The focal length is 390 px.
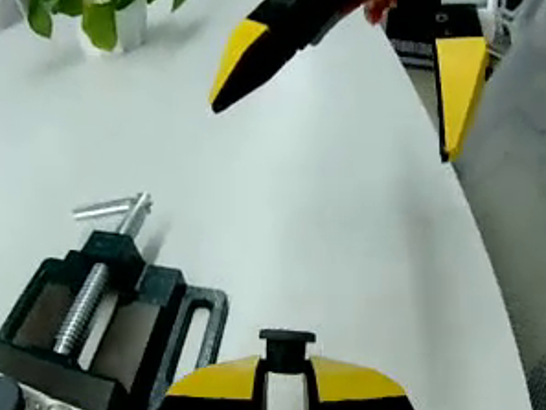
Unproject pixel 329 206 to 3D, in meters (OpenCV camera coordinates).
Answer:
(0.047, 0.001, 0.317)

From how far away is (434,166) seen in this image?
371mm

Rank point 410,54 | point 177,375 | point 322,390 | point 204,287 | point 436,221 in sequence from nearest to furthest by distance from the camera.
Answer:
1. point 322,390
2. point 177,375
3. point 204,287
4. point 436,221
5. point 410,54

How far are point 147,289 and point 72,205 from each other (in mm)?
150

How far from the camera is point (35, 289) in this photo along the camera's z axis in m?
0.223

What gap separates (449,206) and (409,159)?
3.15 inches

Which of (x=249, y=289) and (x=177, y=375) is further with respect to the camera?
(x=249, y=289)

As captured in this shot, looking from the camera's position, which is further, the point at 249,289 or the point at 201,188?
the point at 201,188

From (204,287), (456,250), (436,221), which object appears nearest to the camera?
(204,287)

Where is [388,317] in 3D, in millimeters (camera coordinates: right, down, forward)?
(73, 72, 233)

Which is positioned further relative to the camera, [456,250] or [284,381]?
[456,250]

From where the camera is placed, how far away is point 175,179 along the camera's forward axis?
0.341 meters

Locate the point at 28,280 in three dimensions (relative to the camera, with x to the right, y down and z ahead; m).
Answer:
(-0.179, 0.057, 0.241)

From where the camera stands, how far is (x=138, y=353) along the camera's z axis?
0.175 meters

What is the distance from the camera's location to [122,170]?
0.351 m

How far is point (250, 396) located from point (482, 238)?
11.29 inches

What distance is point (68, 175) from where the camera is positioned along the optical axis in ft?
1.122

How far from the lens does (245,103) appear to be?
1.533ft

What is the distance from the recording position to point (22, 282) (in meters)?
0.239

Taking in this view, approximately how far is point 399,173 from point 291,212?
12.2 cm

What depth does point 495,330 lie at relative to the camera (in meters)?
0.220

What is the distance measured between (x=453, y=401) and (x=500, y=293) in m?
0.113

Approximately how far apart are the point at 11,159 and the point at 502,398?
497mm
